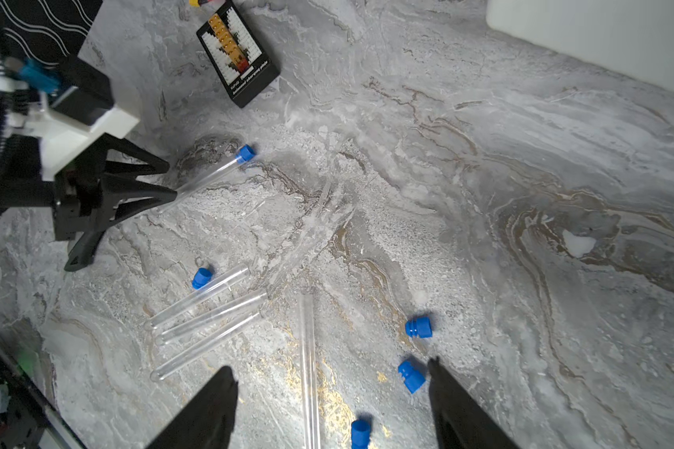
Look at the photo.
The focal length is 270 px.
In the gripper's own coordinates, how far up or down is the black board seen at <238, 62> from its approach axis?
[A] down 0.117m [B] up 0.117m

B

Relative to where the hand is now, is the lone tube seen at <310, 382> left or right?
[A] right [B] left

B

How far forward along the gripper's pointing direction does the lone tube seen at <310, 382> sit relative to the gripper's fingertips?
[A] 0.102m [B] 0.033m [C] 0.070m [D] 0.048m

A

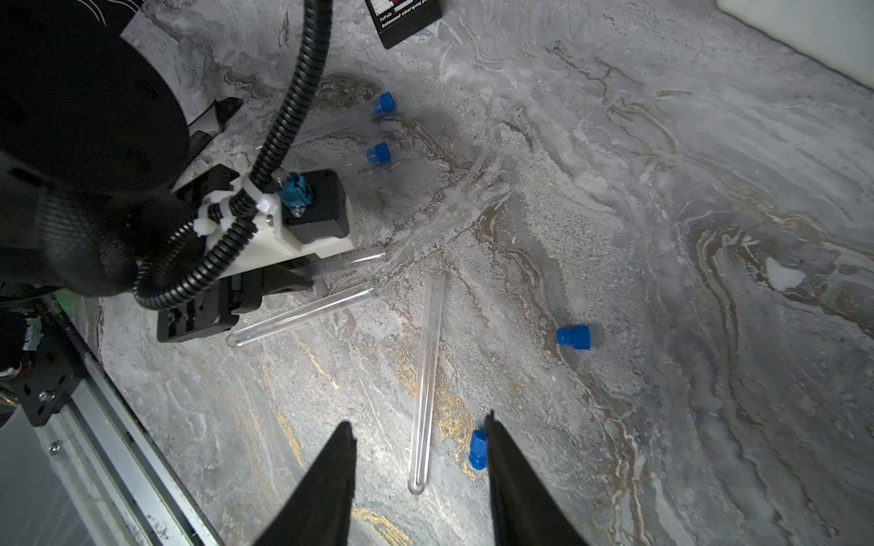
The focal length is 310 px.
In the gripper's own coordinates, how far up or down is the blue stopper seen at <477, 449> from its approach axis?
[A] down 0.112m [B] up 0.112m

A

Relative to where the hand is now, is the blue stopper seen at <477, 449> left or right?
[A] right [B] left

A

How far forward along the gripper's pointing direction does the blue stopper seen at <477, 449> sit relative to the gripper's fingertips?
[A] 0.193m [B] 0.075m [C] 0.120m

B

